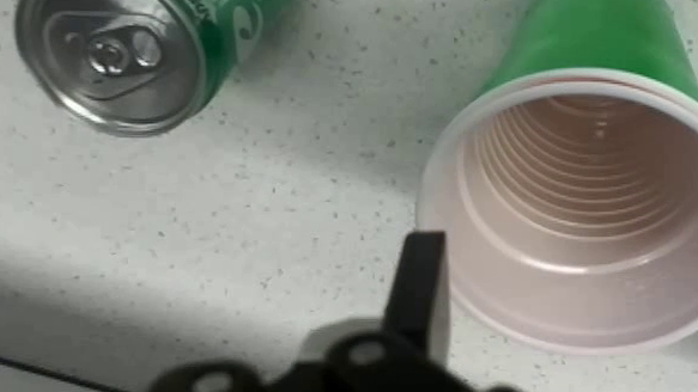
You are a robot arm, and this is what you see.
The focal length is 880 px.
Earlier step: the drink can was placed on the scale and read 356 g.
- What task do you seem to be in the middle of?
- Possibly picking up the cup
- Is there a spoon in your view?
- No, there isn't.
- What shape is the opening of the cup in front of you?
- Round
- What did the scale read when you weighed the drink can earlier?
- The scale read 356 g.
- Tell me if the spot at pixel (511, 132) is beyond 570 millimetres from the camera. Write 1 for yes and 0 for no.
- 0
